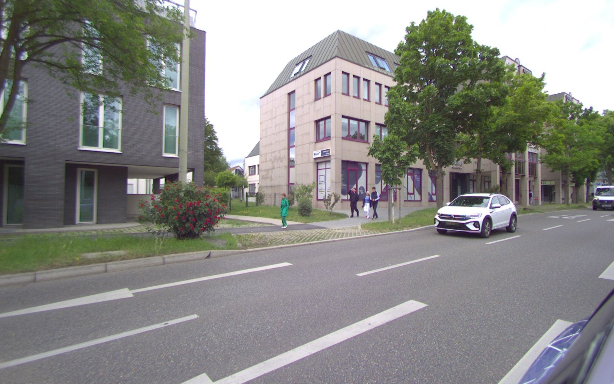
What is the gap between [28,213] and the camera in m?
13.3

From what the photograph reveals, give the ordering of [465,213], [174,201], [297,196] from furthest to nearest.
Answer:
1. [297,196]
2. [465,213]
3. [174,201]

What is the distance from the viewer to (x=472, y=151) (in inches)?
921

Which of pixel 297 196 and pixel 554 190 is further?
pixel 554 190

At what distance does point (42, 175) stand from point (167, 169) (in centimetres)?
614

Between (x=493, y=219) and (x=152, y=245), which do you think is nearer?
(x=152, y=245)

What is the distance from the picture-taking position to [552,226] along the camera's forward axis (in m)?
13.9

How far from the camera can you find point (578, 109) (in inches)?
1554

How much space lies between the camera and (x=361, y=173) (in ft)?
83.5

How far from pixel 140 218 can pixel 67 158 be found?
9.27 meters

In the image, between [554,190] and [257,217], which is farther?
[554,190]

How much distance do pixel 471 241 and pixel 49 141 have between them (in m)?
17.0

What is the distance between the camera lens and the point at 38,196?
13545 millimetres

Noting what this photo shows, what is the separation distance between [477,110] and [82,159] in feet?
63.8

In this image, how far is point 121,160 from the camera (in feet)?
50.5

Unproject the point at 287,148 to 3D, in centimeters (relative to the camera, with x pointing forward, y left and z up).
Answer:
(2899, 144, 355)

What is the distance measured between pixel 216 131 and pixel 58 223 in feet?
154

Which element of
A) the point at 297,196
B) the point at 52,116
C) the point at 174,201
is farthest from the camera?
the point at 297,196

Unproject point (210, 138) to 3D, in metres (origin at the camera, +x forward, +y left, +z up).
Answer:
(57.05, 16.60, 8.65)

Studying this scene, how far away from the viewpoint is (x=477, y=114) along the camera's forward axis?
17811mm

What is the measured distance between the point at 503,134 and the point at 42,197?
30.5 meters

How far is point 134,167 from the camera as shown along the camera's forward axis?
1743 centimetres

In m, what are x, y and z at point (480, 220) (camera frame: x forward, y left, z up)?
(10.72, -6.00, -1.03)
